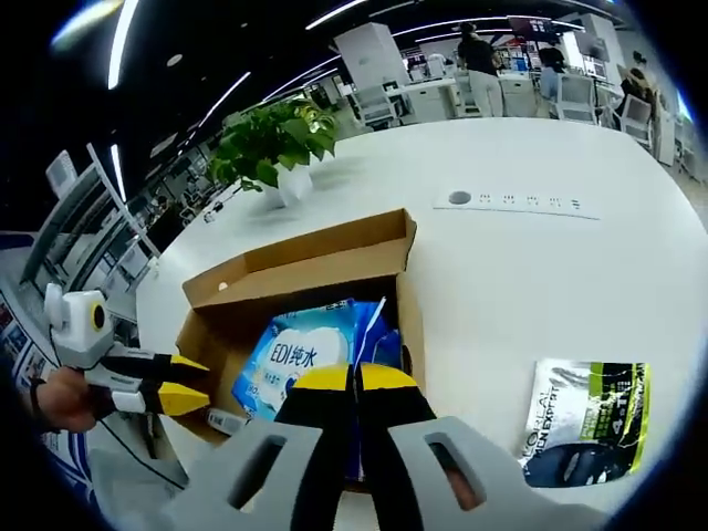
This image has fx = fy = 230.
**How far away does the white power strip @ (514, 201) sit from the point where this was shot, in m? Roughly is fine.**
0.30 meters

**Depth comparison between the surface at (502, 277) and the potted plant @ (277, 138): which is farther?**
The potted plant @ (277, 138)

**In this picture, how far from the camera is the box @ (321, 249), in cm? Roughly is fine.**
36 centimeters

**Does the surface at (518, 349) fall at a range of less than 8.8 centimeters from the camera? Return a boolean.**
False

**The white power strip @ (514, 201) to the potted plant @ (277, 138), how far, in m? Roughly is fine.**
0.51 meters

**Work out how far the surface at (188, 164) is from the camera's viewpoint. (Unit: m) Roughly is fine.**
4.62 meters

